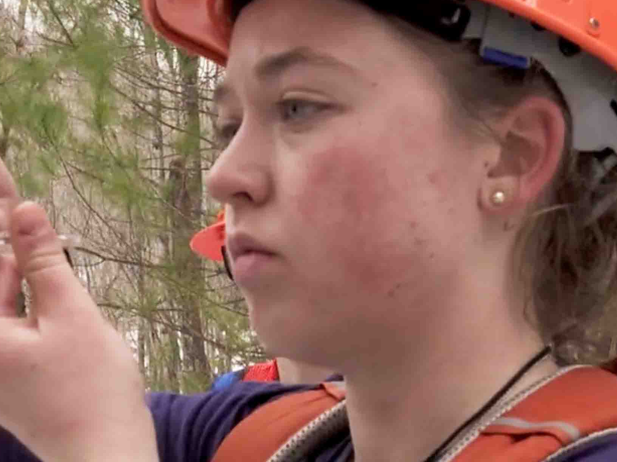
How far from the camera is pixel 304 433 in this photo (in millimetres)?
1218

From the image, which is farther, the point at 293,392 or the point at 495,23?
the point at 293,392

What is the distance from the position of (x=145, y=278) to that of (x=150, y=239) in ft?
0.52

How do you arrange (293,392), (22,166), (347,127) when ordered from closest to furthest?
1. (347,127)
2. (293,392)
3. (22,166)

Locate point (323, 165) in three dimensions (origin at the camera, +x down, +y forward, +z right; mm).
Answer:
(-48, 1020, 12)

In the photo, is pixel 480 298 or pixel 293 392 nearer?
pixel 480 298

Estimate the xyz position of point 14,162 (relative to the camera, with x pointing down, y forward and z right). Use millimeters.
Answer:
(-243, 4985, -1049)

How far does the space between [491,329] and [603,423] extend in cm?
17

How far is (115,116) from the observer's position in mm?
5046

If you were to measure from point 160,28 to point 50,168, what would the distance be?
3679mm

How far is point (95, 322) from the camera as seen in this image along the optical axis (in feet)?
3.45

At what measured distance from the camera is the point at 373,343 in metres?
1.07

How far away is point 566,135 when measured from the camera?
3.66 feet

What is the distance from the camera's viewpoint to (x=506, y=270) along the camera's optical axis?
1.12 meters

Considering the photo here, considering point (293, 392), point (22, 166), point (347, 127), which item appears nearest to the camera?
point (347, 127)

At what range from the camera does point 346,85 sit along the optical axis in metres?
1.04

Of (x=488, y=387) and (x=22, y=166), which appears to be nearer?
(x=488, y=387)

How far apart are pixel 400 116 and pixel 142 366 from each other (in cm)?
444

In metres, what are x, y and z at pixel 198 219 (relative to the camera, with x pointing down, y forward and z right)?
(-0.04, 5.17, -0.41)

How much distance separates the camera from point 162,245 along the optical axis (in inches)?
205

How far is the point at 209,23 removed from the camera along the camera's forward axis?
1.29 metres

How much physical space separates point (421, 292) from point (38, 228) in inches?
11.6

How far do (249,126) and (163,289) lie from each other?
4.22 m
